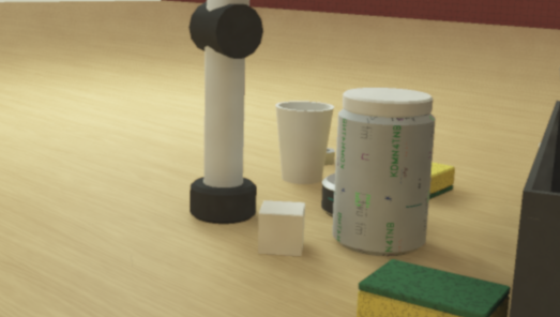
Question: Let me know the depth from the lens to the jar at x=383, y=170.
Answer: 68.2 cm

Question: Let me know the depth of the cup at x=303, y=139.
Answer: 91.6 cm

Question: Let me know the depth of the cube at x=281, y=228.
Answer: 69.2 cm

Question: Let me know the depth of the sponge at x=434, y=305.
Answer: 53.4 cm

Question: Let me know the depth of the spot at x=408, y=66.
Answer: 215.0 cm

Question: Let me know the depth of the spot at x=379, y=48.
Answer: 264.4 cm

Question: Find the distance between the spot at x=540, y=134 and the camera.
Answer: 127.9 cm

